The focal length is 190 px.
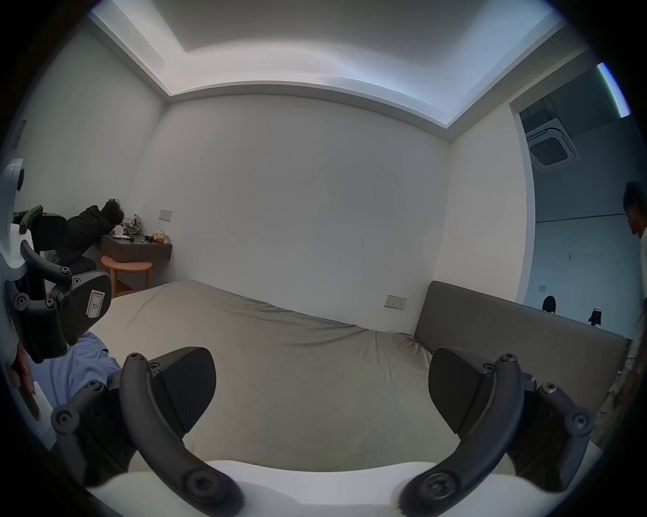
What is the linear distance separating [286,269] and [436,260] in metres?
1.237

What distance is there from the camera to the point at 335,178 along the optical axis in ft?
4.571

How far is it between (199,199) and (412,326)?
213.6 cm

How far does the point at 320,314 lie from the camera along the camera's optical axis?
4.720 ft

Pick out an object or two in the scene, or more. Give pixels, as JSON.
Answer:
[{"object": "dark wall shelf", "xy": [140, 244]}, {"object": "wooden stool", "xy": [125, 268]}, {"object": "grey headboard", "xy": [507, 331]}]

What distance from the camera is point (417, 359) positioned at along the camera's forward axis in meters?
1.014

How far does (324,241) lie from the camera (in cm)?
141.4

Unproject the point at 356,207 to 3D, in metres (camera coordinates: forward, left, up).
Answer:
(1.409, -0.251, 0.392)

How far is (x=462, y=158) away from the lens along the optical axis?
1214 millimetres

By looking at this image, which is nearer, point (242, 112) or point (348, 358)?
point (348, 358)

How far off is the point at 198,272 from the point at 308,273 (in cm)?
94.9

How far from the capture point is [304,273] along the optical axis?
1.422 meters

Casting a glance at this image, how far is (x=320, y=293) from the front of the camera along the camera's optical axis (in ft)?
4.696

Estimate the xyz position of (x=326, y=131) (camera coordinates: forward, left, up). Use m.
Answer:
(1.369, -0.022, 1.064)

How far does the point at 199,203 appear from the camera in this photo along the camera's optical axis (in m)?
1.374

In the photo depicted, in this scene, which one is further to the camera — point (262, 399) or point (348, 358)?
point (348, 358)

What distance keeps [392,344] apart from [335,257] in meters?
0.757

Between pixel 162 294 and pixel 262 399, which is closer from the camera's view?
pixel 262 399
